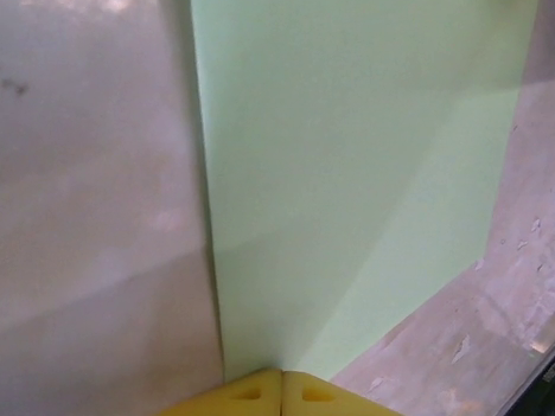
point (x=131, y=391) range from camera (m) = 0.068
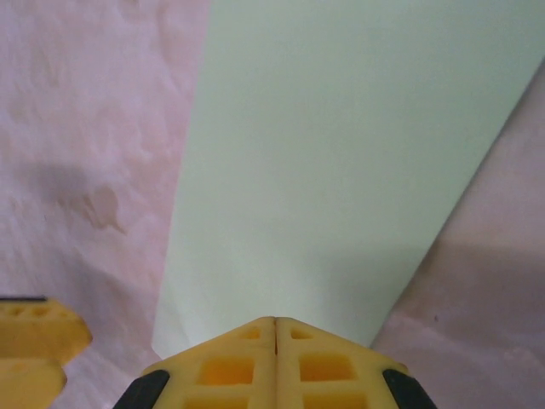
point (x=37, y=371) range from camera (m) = 0.139
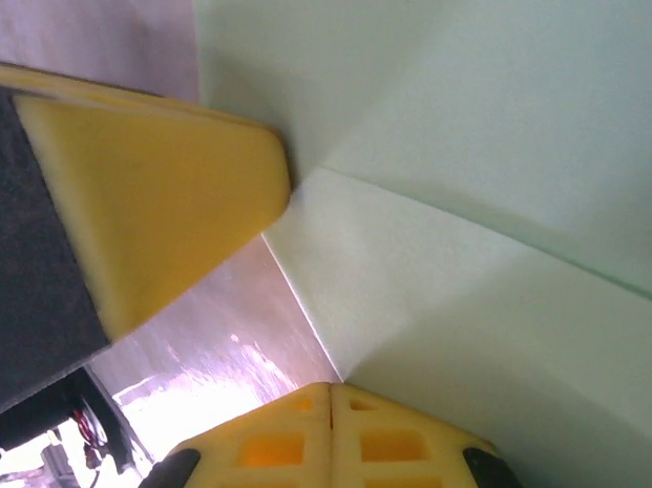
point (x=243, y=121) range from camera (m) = 0.077
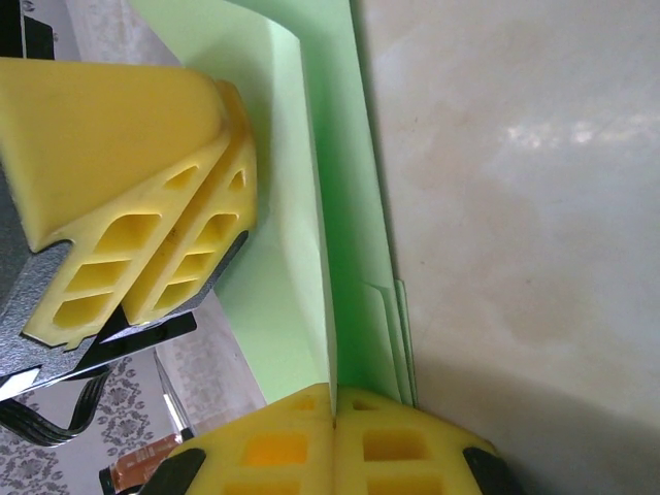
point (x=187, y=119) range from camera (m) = 0.073
